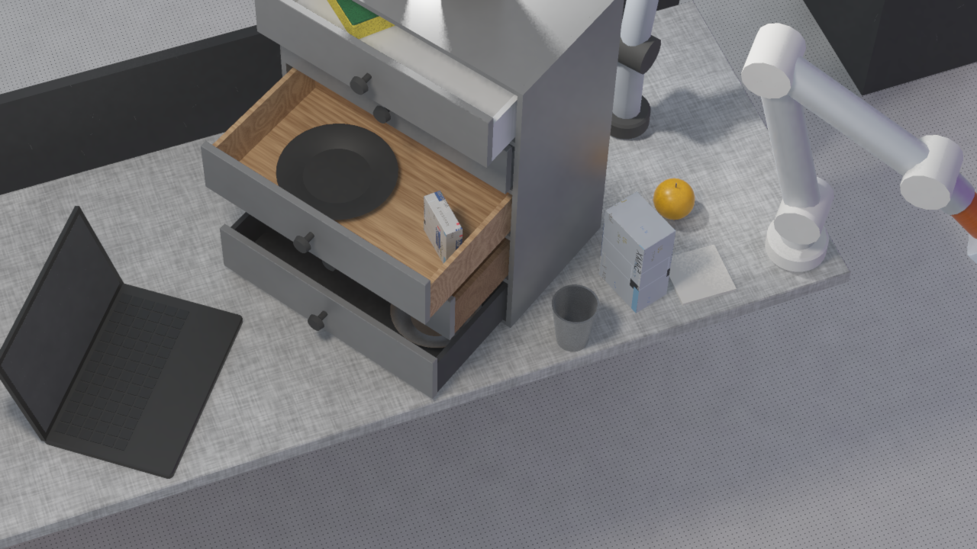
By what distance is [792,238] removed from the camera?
3.624 meters

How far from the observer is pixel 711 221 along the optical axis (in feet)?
12.256

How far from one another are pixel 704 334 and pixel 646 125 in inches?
38.03

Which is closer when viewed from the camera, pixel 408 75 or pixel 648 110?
pixel 408 75

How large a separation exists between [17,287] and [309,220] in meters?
0.573

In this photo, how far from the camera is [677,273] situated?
366.8 cm

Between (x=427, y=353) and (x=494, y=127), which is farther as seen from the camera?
(x=427, y=353)

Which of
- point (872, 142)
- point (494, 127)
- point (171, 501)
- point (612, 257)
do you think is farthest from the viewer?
point (171, 501)

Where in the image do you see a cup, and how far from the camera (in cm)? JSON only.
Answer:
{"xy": [574, 316], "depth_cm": 359.3}

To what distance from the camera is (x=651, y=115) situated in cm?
386.0

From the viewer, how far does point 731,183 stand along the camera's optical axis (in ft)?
12.405

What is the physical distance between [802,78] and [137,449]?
3.665ft

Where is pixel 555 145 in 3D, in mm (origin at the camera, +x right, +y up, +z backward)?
(96, 186, -3354)

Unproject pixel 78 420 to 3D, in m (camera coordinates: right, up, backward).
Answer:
(-0.611, -0.218, -3.478)

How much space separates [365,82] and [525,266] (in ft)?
1.455

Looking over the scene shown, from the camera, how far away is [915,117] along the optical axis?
5.044 metres

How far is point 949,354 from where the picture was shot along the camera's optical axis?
468.7 cm

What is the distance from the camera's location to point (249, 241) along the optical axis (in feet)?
11.674
